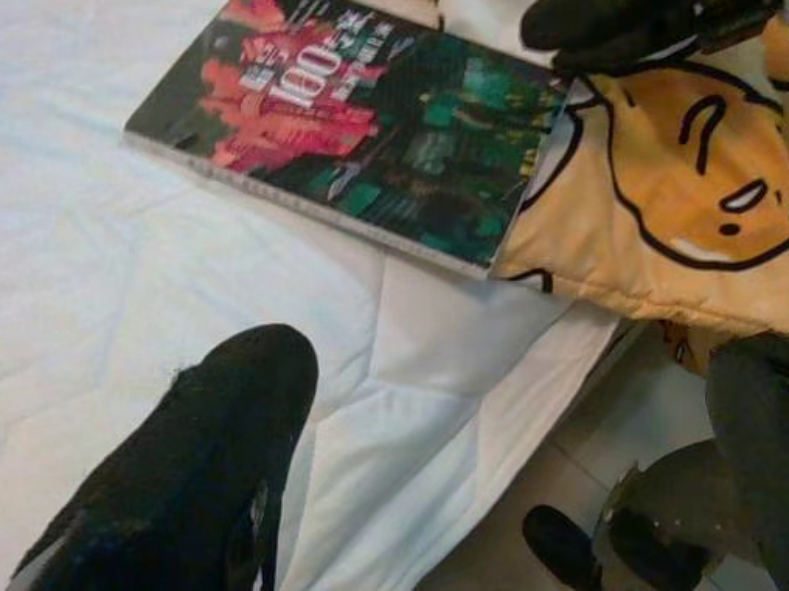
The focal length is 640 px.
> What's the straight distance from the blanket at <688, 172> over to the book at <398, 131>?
approx. 6.7 inches
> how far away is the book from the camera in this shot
approx. 13.1 inches
